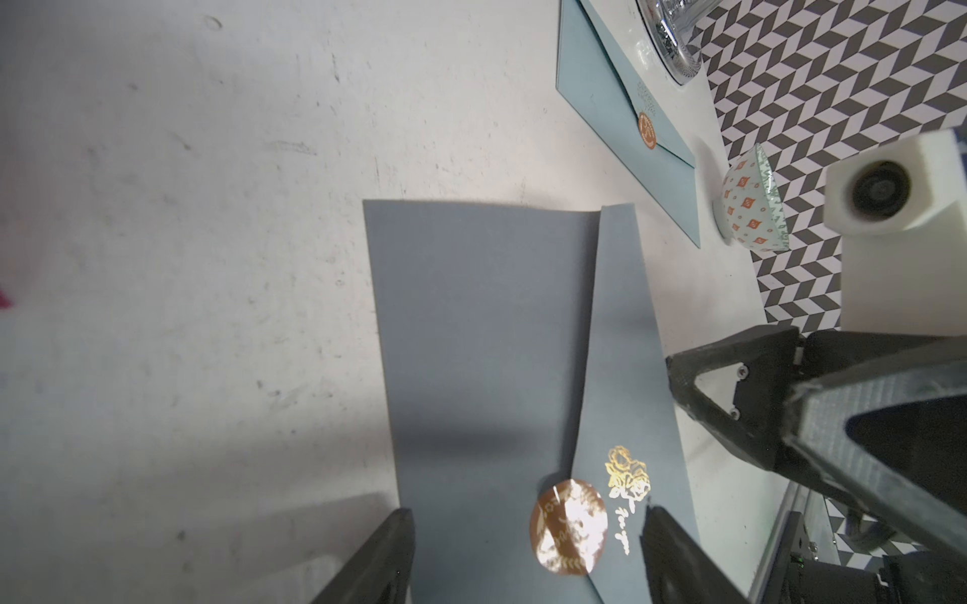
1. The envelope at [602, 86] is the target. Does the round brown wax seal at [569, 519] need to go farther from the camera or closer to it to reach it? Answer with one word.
Farther
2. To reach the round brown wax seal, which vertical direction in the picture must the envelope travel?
Down
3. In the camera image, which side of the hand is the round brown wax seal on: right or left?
Right
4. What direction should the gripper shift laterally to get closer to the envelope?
Right
